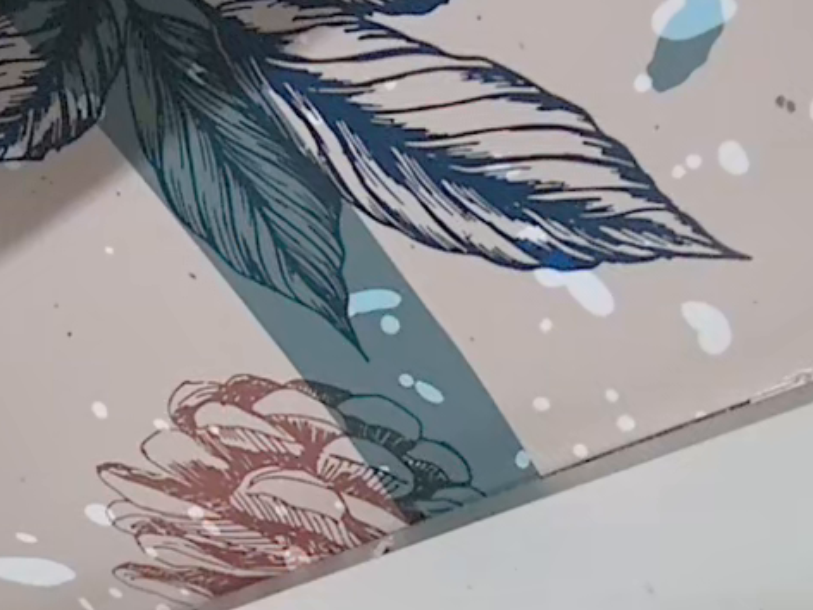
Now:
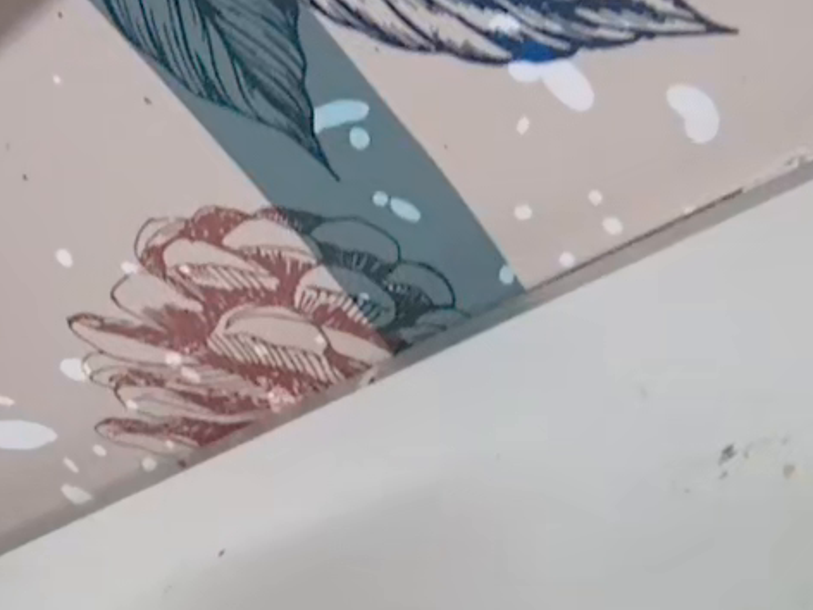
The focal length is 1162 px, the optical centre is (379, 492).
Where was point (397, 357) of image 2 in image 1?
[412, 528]
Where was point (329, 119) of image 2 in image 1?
[363, 305]
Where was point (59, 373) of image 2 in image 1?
[83, 516]
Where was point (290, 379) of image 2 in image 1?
[307, 540]
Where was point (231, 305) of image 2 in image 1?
[256, 466]
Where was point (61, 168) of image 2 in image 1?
[105, 328]
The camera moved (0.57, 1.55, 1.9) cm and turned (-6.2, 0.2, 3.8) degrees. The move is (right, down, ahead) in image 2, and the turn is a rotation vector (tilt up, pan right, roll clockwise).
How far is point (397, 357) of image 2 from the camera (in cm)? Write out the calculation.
Same point in image 1: (412, 528)
Lens distortion: small, but non-square pixels can throw off triangulation
Estimated depth: about 64.1 cm
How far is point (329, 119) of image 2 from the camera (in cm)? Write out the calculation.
Same point in image 1: (363, 305)
Lens distortion: small, but non-square pixels can throw off triangulation
Estimated depth: about 54.2 cm
